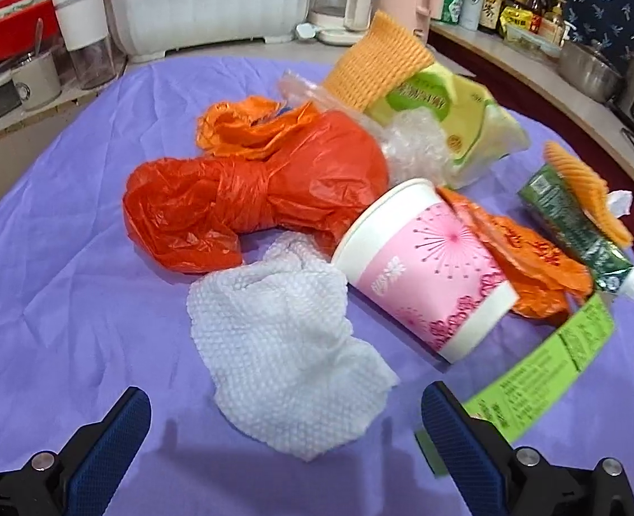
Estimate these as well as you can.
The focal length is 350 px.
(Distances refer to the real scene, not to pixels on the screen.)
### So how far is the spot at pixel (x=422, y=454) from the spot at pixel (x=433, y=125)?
0.202 m.

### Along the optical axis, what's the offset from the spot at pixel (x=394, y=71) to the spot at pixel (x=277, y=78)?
0.151 m.

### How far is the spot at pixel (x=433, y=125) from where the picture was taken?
0.218 m.

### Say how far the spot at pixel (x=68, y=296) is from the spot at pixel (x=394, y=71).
0.268 m.

